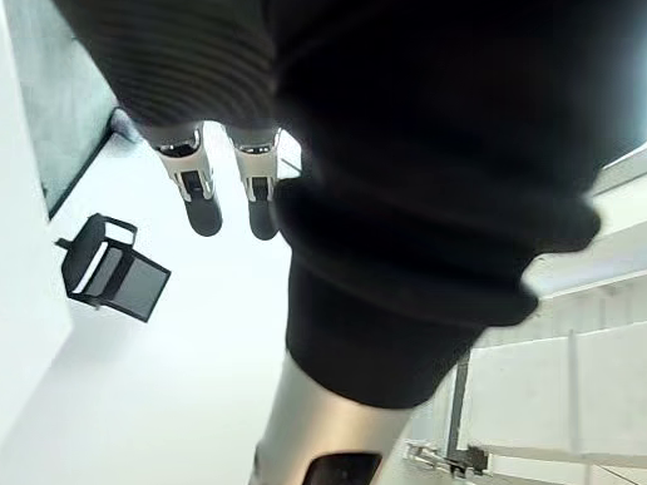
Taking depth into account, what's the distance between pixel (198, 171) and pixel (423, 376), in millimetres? about 105 mm
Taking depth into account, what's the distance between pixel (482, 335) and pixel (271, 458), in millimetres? about 41 mm
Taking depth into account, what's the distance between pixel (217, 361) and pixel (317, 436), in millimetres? about 1751 mm
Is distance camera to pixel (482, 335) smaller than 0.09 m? yes
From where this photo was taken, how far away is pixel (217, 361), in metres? about 1.667 m
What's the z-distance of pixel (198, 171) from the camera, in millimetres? about 133 mm
